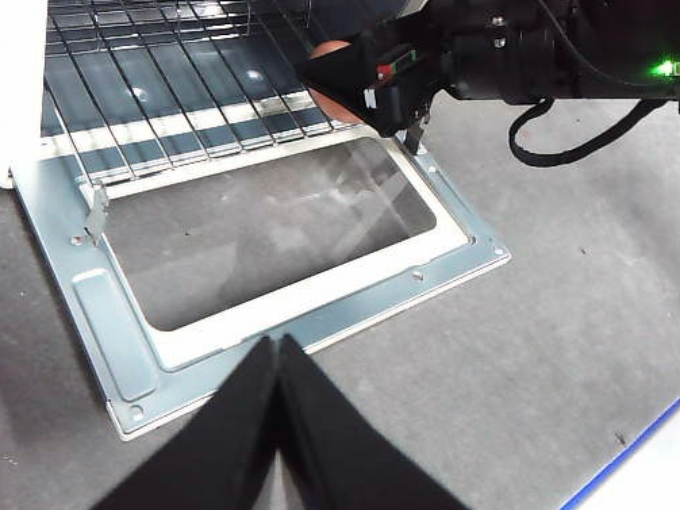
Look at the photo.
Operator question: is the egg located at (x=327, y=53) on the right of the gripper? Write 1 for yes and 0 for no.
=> 1
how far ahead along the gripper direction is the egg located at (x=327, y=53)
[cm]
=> 29.6 centimeters
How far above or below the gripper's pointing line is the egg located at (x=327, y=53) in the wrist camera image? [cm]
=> Up: 2.4 centimeters
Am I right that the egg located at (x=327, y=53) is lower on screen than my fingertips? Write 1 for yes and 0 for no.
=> 0
